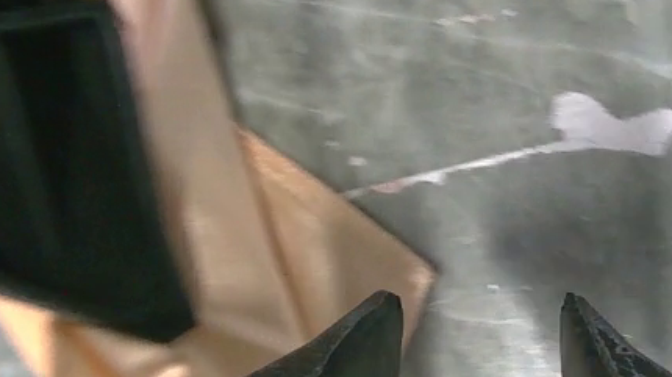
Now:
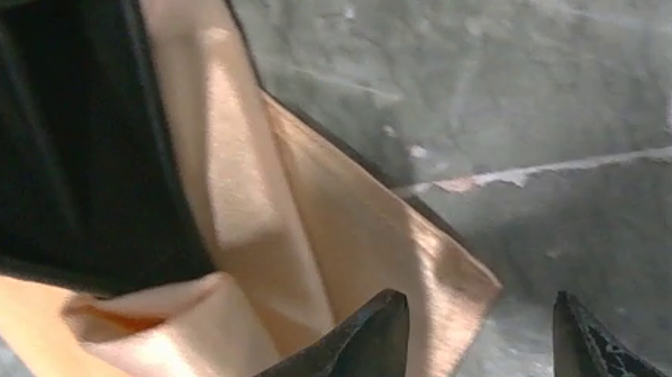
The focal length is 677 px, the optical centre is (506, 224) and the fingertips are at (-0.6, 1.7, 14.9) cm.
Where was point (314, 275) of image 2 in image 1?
[273, 273]
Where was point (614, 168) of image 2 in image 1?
[513, 164]
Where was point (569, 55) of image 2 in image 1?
[472, 72]
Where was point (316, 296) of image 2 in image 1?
[280, 297]
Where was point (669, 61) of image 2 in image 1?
[550, 73]
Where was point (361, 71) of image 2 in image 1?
[310, 96]
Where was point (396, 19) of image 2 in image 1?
[337, 52]
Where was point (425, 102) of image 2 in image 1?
[361, 119]
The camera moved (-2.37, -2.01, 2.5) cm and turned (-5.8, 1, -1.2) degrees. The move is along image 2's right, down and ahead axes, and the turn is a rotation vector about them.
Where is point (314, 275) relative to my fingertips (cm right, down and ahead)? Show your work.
Match in image 1: (273, 273)
Lens distortion: small
Without the rotation = (273, 273) rotated by (5.8, -1, 1.2) degrees = (260, 199)
Shift in y = 199 − 275 = -76 px
Pixels from centre = 199 − 224 = -25 px
Depth = (focal length × move down − pixels from centre × move ahead) / shift = (677 × (-2.01) − (-25) × 2.5) / (-76) = (-1360.77 − (-62.5)) / (-76) = -1298.27 / (-76) = 17.1 cm
Right of the camera = (x − centre x) × depth / focal length = (314 − 506) × 17.1 / 677 = -4.8 cm
Down from the camera = (y − centre y) × depth / focal length = (275 − 224) × 17.1 / 677 = 1.3 cm
Offset = (right, down, depth) − fingertips = (-4.8, 1.3, 17.1) − (-0.6, 1.7, 14.9) = (-4.2, -0.4, 2.2) cm
Would the fingertips close on that exact spot? no
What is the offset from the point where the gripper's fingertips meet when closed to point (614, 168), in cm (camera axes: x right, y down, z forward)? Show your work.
Match in image 1: (513, 164)
Lens distortion: small
Without the rotation = (513, 164) rotated by (5.8, -1, 1.2) degrees = (503, 94)
Shift in x = 503 − 614 = -111 px
Pixels from centre = 503 − 506 = -3 px
Depth = (focal length × move right − pixels from centre × move ahead) / shift = (677 × (-2.37) − (-3) × 2.5) / (-111) = (-1604.49 − (-7.5)) / (-111) = -1596.99 / (-111) = 14.4 cm
Right of the camera = (x − centre x) × depth / focal length = (614 − 506) × 14.4 / 677 = 2.3 cm
Down from the camera = (y − centre y) × depth / focal length = (168 − 224) × 14.4 / 677 = -1.2 cm
Offset = (right, down, depth) − fingertips = (2.3, -1.2, 14.4) − (-0.6, 1.7, 14.9) = (2.9, -2.9, -0.5) cm
Would the fingertips close on that exact spot? no
